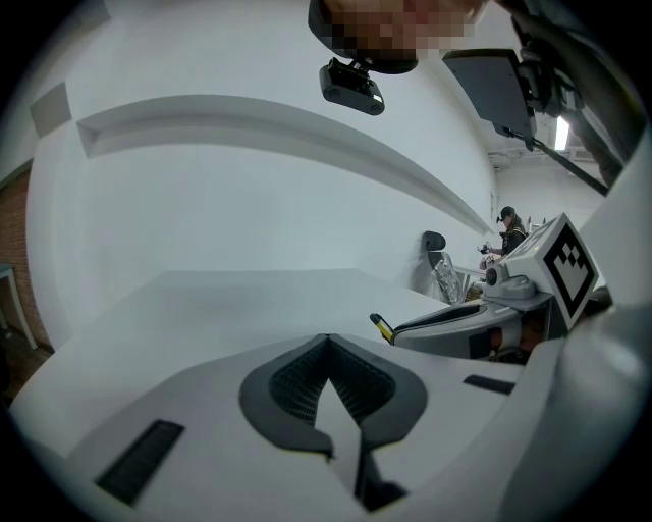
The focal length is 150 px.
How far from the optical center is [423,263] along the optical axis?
4.272ft

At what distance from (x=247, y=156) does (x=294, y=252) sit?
53.3 centimetres

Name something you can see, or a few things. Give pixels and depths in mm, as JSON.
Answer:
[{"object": "knife", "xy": [382, 326], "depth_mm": 128}]

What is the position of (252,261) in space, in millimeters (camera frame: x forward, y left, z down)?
(703, 361, 11)

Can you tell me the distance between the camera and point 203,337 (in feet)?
0.750

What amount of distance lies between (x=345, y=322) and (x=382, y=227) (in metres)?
0.824

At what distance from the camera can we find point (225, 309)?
34.1cm

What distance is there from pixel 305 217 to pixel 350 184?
13.92 inches

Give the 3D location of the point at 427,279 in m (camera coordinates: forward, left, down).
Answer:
(1.393, -1.027, 0.211)

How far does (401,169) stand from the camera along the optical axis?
98.4cm

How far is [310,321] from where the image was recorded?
34.6cm

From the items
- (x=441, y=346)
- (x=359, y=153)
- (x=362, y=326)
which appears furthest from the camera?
(x=359, y=153)

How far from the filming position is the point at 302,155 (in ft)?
2.324

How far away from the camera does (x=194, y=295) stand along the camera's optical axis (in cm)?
37.2

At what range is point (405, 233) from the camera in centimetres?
112.6

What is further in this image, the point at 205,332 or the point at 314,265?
the point at 314,265

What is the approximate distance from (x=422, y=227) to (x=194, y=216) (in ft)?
5.196

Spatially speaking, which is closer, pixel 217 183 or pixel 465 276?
pixel 217 183
